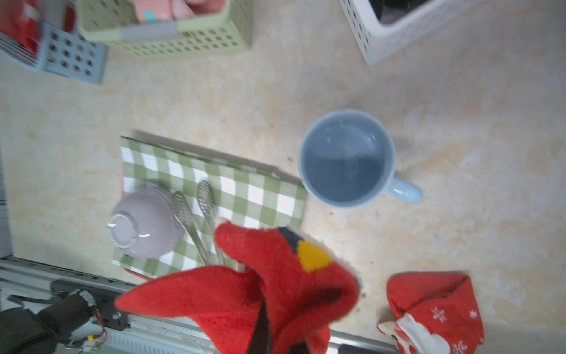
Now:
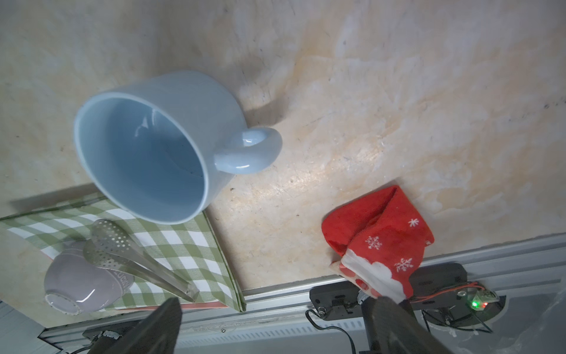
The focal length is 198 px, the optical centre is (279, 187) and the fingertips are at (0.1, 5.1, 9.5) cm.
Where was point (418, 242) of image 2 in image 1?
[474, 334]
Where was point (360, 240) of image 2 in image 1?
[425, 308]
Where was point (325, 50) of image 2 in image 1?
[453, 160]
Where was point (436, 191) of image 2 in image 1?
[493, 297]
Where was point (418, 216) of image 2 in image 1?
[477, 311]
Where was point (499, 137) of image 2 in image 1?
[552, 276]
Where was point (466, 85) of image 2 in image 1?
[537, 227]
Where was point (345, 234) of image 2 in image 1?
[409, 298]
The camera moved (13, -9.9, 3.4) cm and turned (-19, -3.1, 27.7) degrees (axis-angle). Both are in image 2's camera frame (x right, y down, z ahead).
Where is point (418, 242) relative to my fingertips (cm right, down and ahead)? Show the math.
In image 1: (474, 334)
Lens distortion: small
Corrected for the turn = (474, 334) rotated by (19, 3.1, -27.7) degrees = (505, 159)
Shift in x = 505 - 418 = 87 px
Pixels from centre = 505 - 279 = 226 px
Depth = (focal length * move right - pixels from centre * move ahead) / shift = (198 * 13 - 226 * 3.4) / 87 = (2574 - 768.4) / 87 = 1805.6 / 87 = 20.8 cm
Right of the camera ≈ 14.6 cm
Down from the camera ≈ 5.3 cm
From the fingertips = (right, down, depth) - fingertips = (14.6, 5.3, 20.8) - (0.1, 5.1, 9.5) = (14.5, 0.2, 11.3) cm
Between the fingers? no
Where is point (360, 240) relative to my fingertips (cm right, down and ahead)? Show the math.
In image 1: (425, 308)
Lens distortion: small
Corrected for the turn = (425, 308) rotated by (19, 3.1, -27.7) degrees = (453, 159)
Shift in x = 453 - 360 = 93 px
Pixels from centre = 453 - 279 = 174 px
Depth = (focal length * move right - pixels from centre * move ahead) / shift = (198 * 13 - 174 * 3.4) / 93 = (2574 - 591.6) / 93 = 1982.4 / 93 = 21.3 cm
Right of the camera ≈ 8.7 cm
Down from the camera ≈ 5.2 cm
From the fingertips = (right, down, depth) - fingertips = (8.7, 5.2, 21.3) - (0.1, 5.1, 9.5) = (8.6, 0.1, 11.8) cm
Between the fingers? no
